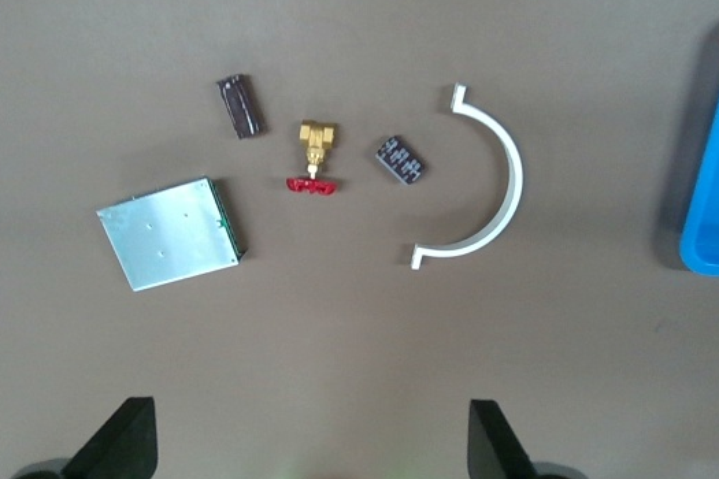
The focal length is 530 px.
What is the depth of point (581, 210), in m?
0.571
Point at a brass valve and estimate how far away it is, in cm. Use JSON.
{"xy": [315, 134], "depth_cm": 54.0}
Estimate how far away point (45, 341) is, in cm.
66.1
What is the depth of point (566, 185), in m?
0.564
